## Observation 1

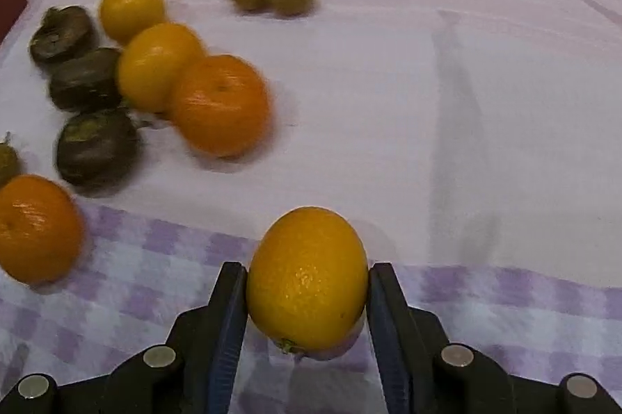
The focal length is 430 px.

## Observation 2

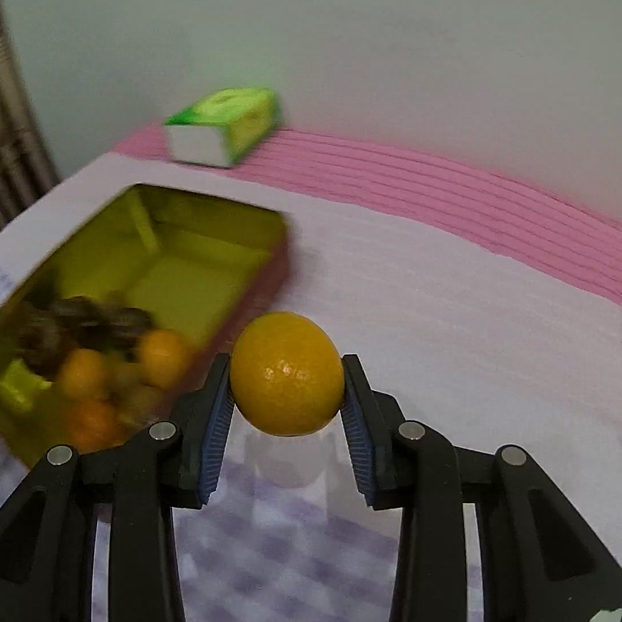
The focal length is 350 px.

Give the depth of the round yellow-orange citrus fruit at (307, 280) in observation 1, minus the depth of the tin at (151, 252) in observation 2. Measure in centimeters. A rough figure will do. -21 cm
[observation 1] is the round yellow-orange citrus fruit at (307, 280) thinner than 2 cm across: No
